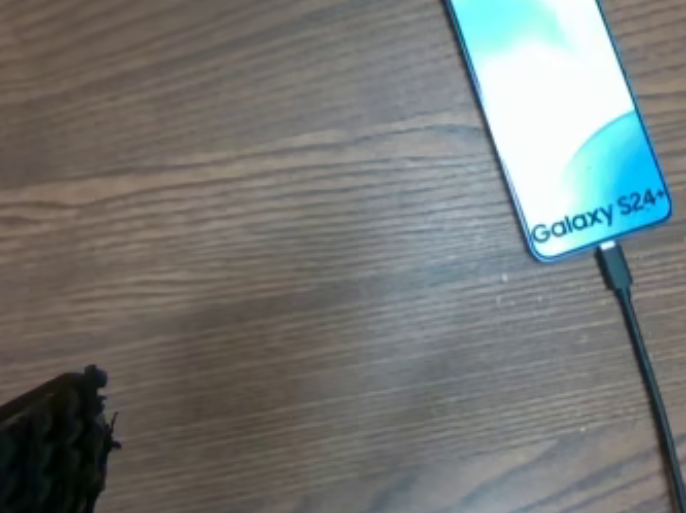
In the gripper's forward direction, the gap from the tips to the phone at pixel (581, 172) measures 224 millimetres.
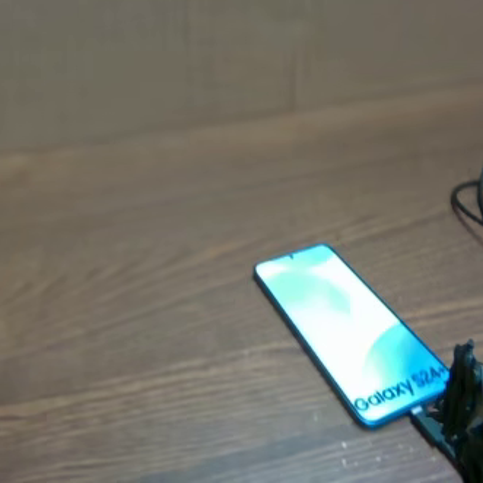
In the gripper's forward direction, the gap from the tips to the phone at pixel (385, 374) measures 168 millimetres.
